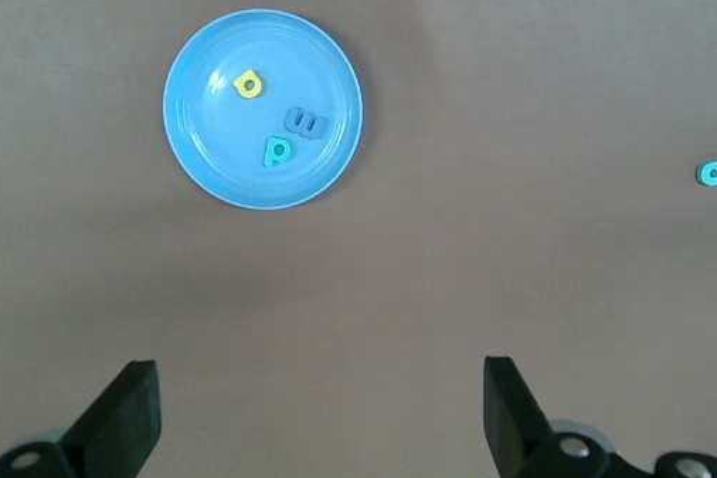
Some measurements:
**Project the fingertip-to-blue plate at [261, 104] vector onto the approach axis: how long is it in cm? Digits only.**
40.6

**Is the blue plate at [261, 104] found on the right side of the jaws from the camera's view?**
no

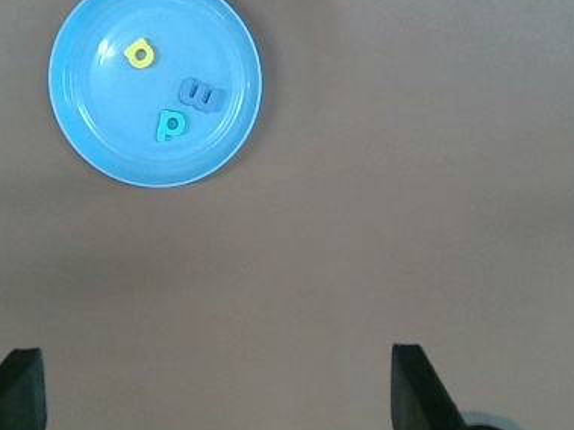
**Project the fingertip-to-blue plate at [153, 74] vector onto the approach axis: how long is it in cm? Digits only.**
40.6

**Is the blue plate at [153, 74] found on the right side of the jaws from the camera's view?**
no

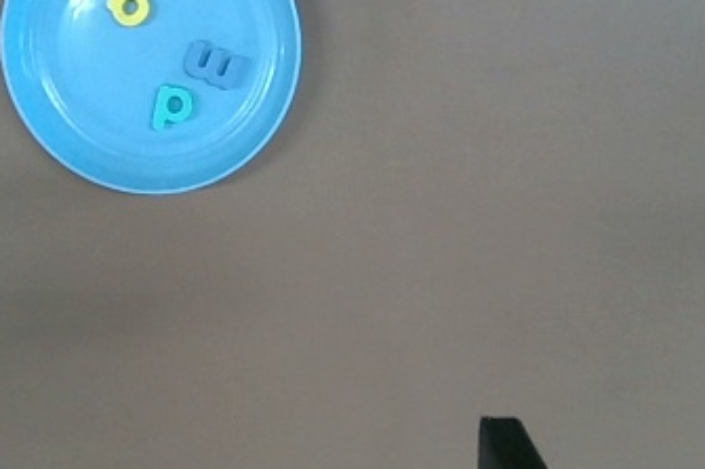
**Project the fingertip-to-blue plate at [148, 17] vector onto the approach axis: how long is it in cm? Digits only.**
39.7

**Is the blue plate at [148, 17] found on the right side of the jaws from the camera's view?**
no

